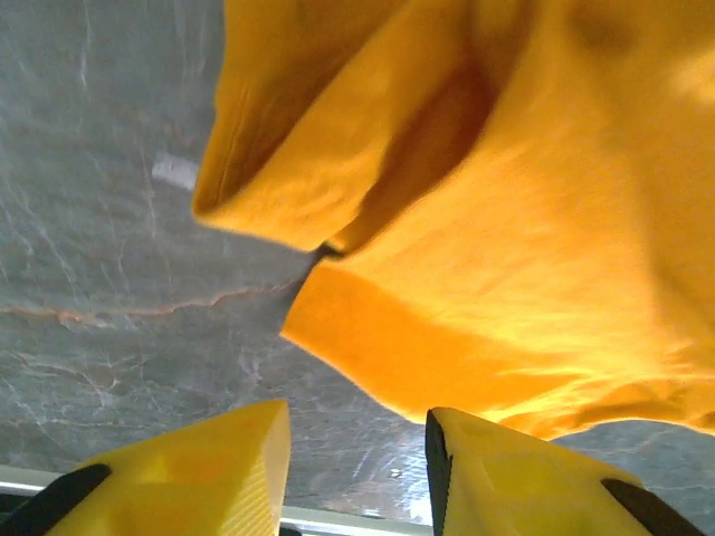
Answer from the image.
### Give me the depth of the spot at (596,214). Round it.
roughly 0.14 m

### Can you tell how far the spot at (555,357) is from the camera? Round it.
roughly 0.18 m

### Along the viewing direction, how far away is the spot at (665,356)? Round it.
roughly 0.18 m

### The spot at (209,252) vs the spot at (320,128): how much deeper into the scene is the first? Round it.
roughly 0.04 m

